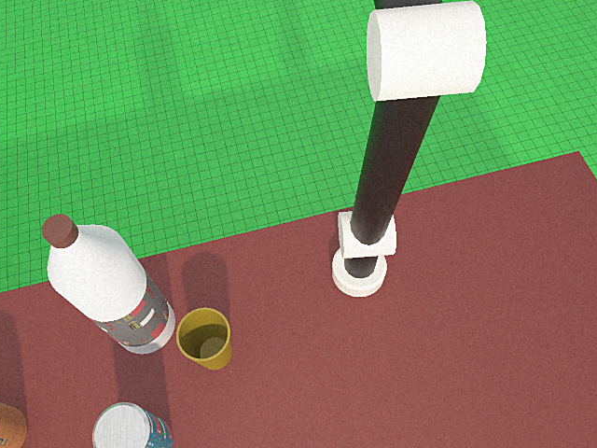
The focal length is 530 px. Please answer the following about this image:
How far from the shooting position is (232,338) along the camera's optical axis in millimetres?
760

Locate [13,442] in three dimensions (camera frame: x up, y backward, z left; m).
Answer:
(-0.284, -0.670, 0.369)

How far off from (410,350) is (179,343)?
317mm

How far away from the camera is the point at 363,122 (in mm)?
1834

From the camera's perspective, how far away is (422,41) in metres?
0.334

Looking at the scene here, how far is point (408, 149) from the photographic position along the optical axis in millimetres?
442

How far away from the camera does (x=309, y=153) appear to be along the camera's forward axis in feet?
5.843

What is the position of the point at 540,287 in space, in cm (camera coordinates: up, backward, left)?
(-9.1, -78.8, -34.5)

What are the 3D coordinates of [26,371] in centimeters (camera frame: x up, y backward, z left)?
(-21.2, -74.1, 38.9)

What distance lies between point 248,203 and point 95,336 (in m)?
0.973

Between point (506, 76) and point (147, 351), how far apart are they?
1651 mm

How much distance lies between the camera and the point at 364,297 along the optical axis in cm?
78.5

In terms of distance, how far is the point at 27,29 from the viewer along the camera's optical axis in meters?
2.093

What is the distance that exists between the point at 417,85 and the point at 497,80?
67.79 inches

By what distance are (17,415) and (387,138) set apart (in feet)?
1.987

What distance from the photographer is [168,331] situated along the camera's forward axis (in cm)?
74.6

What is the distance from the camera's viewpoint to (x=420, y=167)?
174.6 centimetres
